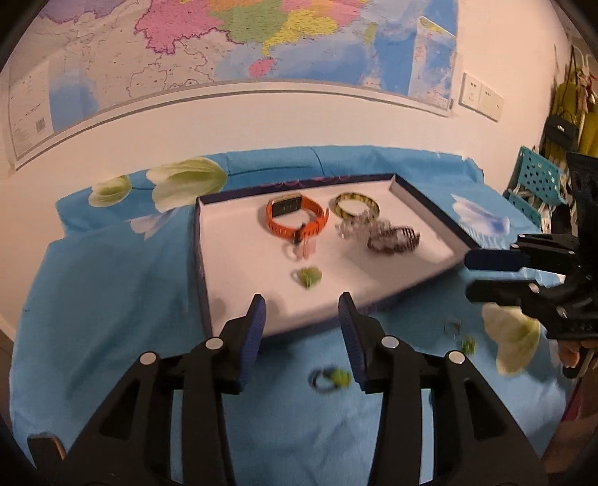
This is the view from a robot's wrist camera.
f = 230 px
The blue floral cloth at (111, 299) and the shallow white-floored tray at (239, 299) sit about 13 centimeters from each other.
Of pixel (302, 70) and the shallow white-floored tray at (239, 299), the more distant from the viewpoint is pixel (302, 70).
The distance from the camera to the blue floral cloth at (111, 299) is 16 centimeters.
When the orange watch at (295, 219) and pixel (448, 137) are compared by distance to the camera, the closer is the orange watch at (295, 219).
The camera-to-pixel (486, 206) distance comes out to 36 centimeters.
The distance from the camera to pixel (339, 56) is 27 centimeters.
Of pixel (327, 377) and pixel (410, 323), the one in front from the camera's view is pixel (327, 377).
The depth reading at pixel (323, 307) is 19 centimeters.
